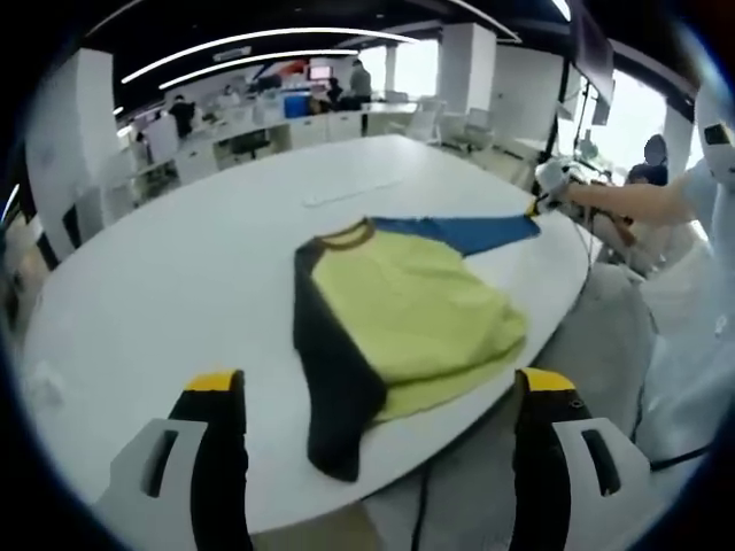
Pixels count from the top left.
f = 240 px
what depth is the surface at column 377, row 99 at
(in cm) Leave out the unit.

397.4

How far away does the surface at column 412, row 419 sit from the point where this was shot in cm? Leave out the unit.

24.3

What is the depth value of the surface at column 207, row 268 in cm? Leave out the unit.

41.5

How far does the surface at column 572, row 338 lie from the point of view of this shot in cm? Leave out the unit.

31.3

